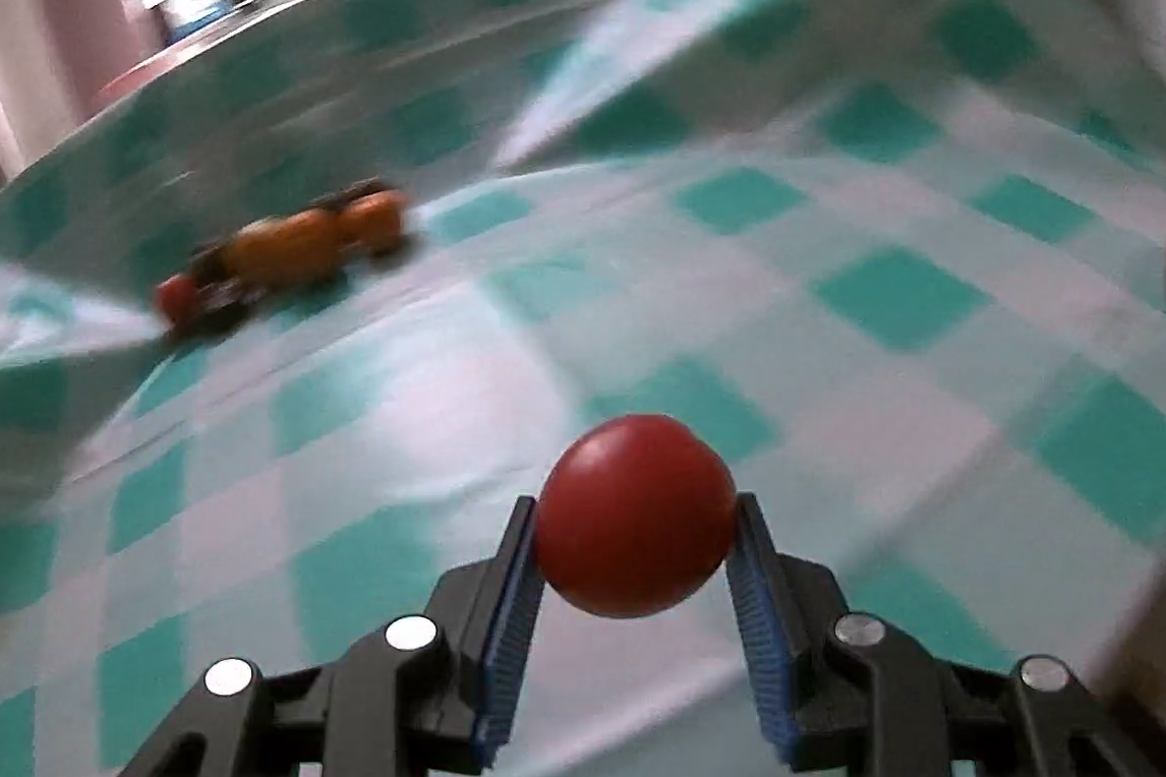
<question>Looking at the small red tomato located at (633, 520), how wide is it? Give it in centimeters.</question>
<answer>3</answer>
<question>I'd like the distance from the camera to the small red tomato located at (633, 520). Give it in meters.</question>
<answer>0.10</answer>
